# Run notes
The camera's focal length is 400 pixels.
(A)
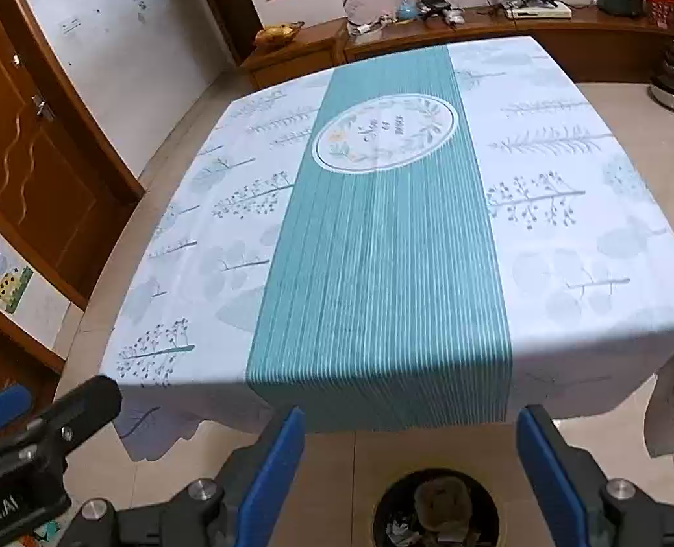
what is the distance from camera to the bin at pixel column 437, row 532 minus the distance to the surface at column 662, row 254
0.370 metres
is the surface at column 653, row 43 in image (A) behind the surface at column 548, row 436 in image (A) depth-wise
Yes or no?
Yes
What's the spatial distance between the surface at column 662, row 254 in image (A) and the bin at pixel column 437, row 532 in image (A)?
0.656 metres
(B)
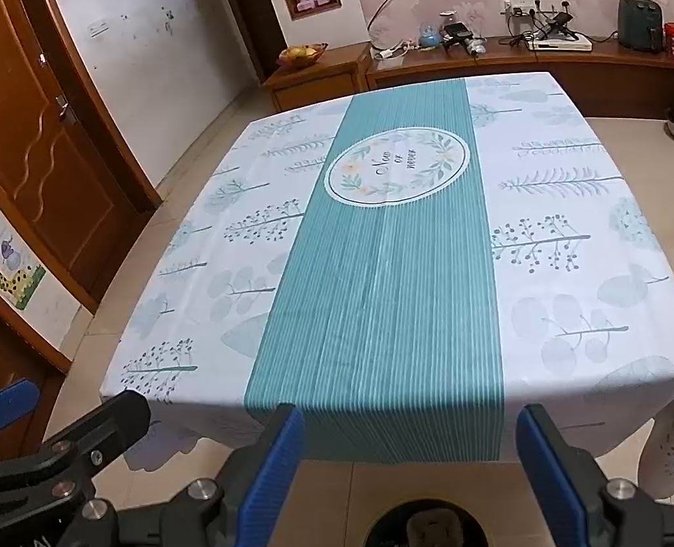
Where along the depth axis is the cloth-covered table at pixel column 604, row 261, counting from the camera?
0.316 metres
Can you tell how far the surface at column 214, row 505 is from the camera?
0.070 metres
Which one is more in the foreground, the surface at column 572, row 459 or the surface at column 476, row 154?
The surface at column 572, row 459
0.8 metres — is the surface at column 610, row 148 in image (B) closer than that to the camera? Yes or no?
No
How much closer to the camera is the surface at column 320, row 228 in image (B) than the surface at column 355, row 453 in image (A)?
0.422 metres
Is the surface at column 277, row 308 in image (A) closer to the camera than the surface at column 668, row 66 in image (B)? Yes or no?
Yes
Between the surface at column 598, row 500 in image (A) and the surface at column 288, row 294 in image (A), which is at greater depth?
The surface at column 288, row 294 in image (A)
